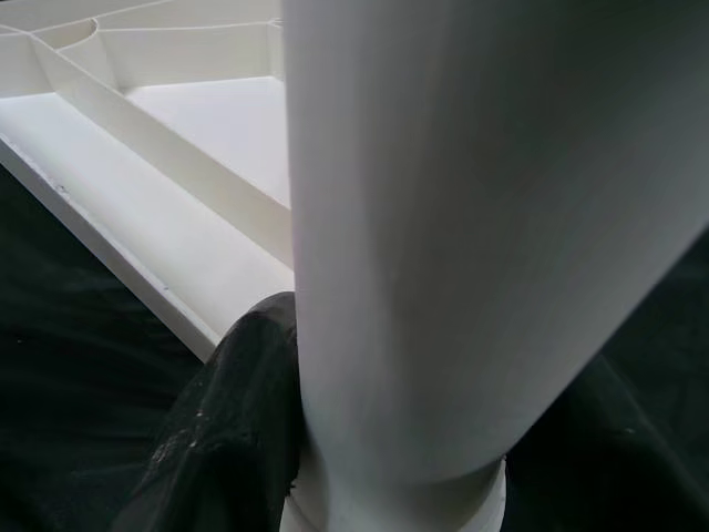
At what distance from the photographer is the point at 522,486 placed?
0.063 metres

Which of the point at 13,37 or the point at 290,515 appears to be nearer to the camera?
the point at 290,515

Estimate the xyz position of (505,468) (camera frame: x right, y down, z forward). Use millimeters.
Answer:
(23, 31, 66)

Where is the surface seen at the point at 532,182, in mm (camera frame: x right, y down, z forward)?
(18, -8, 43)

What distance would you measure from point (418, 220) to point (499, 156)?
0.010m

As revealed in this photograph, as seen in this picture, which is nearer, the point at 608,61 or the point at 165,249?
the point at 608,61

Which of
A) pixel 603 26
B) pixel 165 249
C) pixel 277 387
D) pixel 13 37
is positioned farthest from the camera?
pixel 13 37

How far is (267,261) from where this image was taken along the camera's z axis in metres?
0.157

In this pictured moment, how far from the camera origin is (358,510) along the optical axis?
0.065 meters

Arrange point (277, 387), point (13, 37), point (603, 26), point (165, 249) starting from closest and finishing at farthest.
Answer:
point (603, 26), point (277, 387), point (165, 249), point (13, 37)

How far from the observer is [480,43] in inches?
1.45

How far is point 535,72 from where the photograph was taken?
0.038m

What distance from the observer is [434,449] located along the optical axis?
0.183 feet

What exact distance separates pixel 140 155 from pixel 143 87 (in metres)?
0.070

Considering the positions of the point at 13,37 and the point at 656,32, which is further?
the point at 13,37

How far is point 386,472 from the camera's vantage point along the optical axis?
59 millimetres

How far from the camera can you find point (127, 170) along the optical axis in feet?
0.628

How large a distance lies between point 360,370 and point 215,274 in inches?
4.19

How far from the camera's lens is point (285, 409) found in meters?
0.062

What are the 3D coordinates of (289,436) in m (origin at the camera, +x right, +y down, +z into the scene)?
(-0.009, 0.025, 0.064)

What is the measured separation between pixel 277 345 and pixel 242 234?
0.111 meters

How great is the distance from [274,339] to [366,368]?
0.018 m
